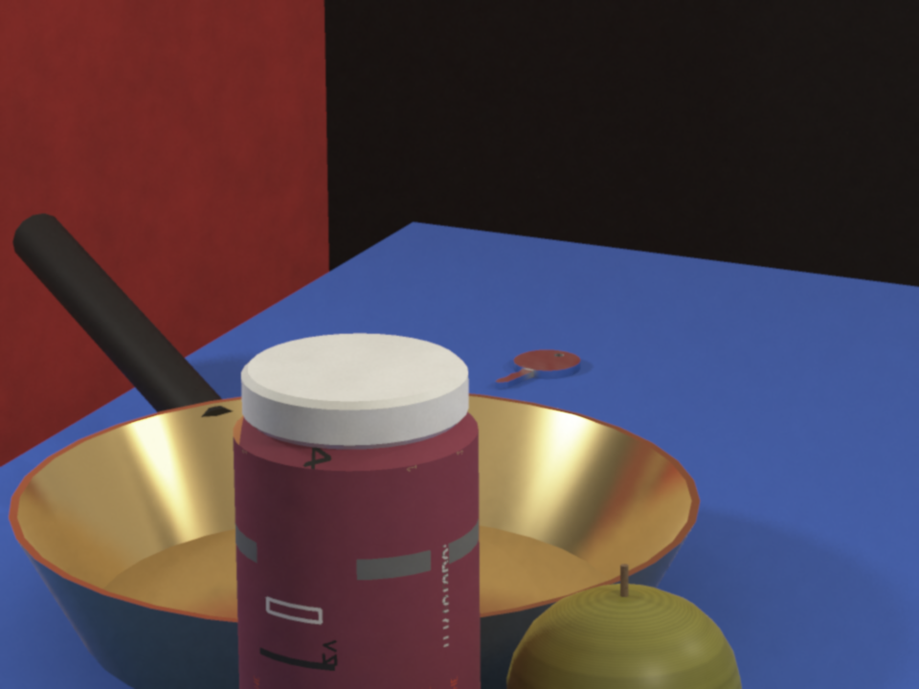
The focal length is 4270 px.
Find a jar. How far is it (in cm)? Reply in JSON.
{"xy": [357, 517], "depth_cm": 126.4}
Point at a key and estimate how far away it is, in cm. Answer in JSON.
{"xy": [541, 366], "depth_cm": 175.3}
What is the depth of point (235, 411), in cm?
158.8
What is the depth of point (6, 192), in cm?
228.7
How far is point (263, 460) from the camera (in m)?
1.27
